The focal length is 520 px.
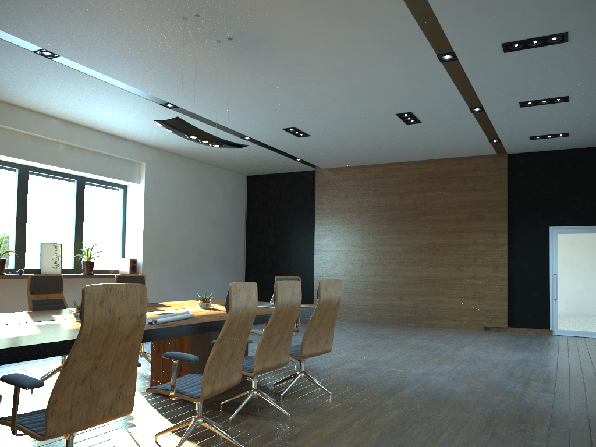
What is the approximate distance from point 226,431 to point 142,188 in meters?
7.71

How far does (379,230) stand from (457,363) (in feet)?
17.9

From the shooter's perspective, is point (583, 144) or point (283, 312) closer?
point (283, 312)

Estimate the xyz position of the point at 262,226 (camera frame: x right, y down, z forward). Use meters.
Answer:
(-0.93, -0.54, 13.56)

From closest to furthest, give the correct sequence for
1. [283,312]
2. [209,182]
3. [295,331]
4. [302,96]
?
[283,312], [295,331], [302,96], [209,182]

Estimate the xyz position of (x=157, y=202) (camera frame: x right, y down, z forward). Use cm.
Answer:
(-297, -95, 1088)

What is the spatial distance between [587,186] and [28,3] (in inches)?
386

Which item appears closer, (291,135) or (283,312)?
(283,312)

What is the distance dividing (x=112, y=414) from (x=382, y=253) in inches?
379

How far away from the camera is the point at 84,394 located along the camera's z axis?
2.57 meters

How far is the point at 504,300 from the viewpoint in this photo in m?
10.6

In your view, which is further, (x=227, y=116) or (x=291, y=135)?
(x=291, y=135)

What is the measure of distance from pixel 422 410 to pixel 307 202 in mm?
8875

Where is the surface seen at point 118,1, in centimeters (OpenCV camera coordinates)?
(-170, -232, 487)

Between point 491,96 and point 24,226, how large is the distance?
7735mm

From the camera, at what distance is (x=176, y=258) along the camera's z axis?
37.4ft

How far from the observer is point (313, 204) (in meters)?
12.9

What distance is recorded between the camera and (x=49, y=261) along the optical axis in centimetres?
916

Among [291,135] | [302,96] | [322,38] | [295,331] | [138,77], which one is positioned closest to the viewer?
[295,331]

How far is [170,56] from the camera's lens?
20.0ft

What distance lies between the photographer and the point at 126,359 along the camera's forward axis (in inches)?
108

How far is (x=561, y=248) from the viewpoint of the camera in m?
10.3

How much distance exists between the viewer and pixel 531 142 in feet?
32.4
